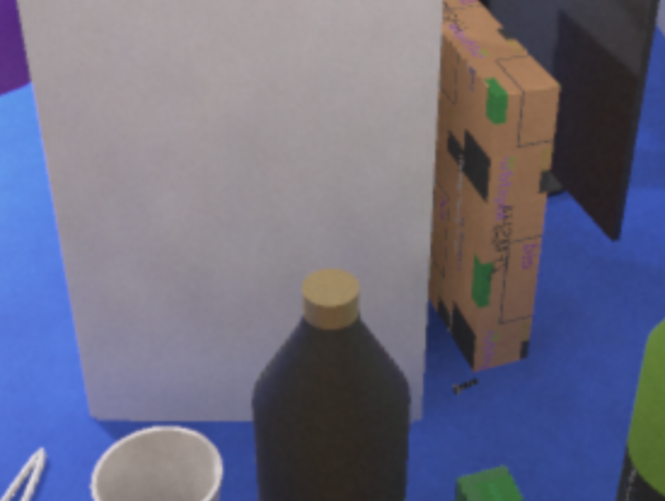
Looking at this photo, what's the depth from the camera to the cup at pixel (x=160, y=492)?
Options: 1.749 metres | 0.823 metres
0.823 metres
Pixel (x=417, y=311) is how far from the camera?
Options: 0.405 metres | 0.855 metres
0.855 metres
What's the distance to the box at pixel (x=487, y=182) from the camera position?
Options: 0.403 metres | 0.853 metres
0.853 metres
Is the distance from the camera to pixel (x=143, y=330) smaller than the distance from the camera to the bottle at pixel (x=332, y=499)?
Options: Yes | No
No
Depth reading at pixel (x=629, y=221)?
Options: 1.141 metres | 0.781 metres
1.141 metres
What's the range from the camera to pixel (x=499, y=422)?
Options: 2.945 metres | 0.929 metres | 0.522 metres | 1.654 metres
0.929 metres
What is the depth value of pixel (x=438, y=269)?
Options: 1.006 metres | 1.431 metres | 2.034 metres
1.006 metres
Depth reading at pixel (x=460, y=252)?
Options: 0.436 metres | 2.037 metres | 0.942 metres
0.942 metres
